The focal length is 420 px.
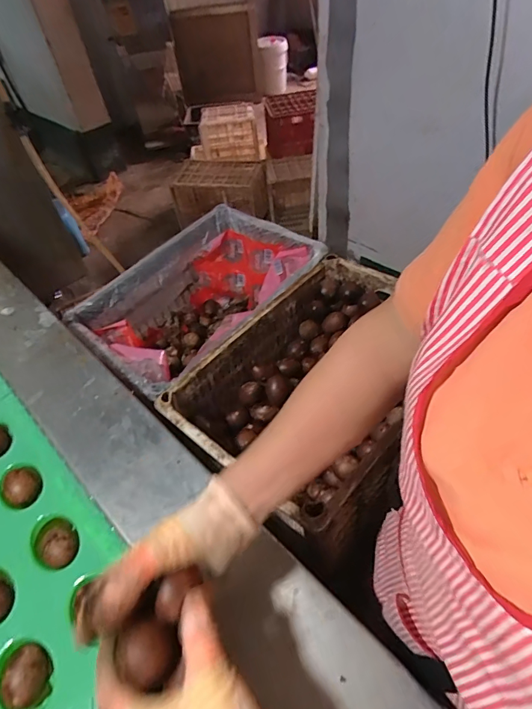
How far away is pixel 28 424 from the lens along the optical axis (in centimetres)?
59.2

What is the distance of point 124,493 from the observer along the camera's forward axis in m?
0.50

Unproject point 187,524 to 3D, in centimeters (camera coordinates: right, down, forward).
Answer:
(-6.3, 13.5, 33.8)

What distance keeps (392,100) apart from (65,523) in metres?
1.23

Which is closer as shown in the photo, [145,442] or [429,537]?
[429,537]

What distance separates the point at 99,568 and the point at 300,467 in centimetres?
27.5

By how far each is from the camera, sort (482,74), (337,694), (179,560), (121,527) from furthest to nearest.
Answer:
(482,74), (121,527), (337,694), (179,560)

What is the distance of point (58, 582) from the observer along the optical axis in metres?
0.47

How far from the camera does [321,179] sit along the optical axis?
159.3 cm

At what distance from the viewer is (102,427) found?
56.2 cm

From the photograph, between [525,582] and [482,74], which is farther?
[482,74]

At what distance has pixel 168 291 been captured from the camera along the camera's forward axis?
0.92 metres

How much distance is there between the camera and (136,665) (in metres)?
0.29

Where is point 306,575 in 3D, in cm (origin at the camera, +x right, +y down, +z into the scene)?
(4.0, 22.2, 42.6)

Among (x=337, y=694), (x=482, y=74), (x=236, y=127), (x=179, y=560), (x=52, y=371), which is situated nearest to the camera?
(x=179, y=560)

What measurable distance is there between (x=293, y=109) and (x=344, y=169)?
1.03m

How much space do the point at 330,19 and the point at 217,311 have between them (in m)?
0.86

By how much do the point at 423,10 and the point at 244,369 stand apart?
93.8cm

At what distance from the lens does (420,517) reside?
1.283ft

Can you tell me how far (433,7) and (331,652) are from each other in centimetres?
125.3

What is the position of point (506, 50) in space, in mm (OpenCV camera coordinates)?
(500, -631, 881)

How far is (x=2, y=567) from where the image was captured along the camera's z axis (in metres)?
0.48

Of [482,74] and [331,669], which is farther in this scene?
[482,74]
